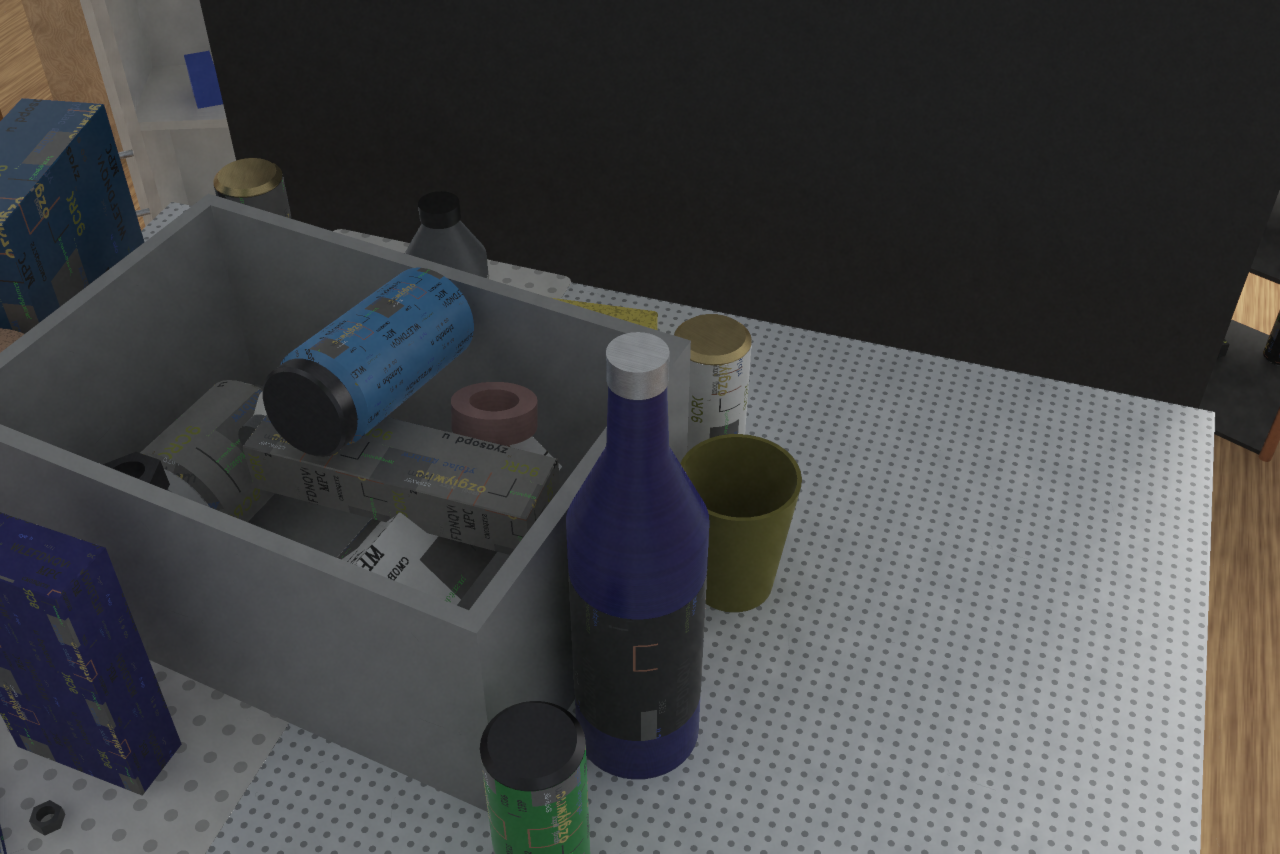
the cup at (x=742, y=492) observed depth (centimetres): 92.5
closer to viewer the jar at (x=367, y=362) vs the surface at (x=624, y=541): surface at (x=624, y=541)
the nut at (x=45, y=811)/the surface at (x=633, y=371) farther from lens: nut at (x=45, y=811)
